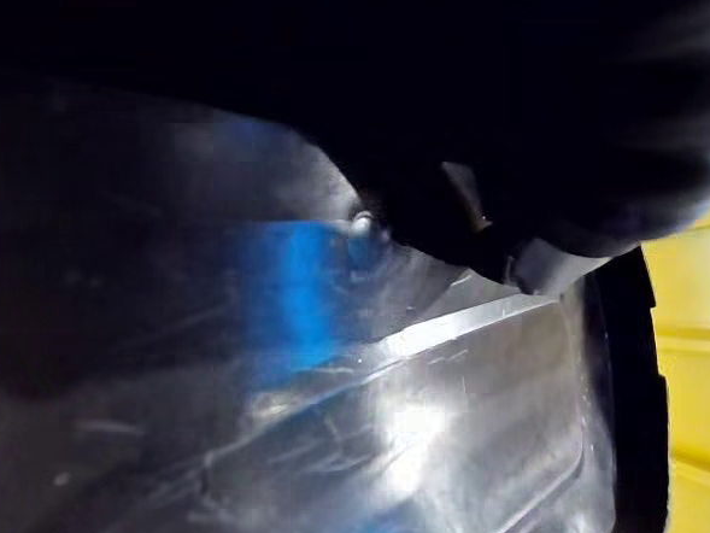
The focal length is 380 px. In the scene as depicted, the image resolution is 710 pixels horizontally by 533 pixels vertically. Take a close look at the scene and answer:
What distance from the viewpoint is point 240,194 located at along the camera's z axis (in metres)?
0.080

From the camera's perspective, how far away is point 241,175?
0.080 metres

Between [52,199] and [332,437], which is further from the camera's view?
[332,437]

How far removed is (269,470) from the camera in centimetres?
7.8

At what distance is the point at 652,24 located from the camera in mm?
42

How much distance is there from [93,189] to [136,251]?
0.040 feet

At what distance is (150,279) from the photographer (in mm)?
71

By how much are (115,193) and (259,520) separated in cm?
6.8

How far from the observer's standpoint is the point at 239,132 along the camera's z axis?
80 millimetres

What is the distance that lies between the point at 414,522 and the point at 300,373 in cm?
5.2

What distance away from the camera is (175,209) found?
7.4cm

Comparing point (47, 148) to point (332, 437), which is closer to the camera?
point (47, 148)

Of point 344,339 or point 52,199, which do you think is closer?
point 52,199

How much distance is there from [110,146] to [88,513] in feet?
0.200

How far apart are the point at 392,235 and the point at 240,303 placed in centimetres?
4.0

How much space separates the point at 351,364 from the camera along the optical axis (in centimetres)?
9.2

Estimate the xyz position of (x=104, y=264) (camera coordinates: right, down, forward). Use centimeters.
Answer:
(-4.3, 0.0, 6.8)

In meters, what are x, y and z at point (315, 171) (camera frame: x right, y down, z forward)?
(-0.009, -0.021, 0.087)

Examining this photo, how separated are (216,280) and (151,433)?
29 mm

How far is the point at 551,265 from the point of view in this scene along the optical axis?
7.5 centimetres

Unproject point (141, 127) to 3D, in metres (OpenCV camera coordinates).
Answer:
(-0.039, -0.025, 0.072)
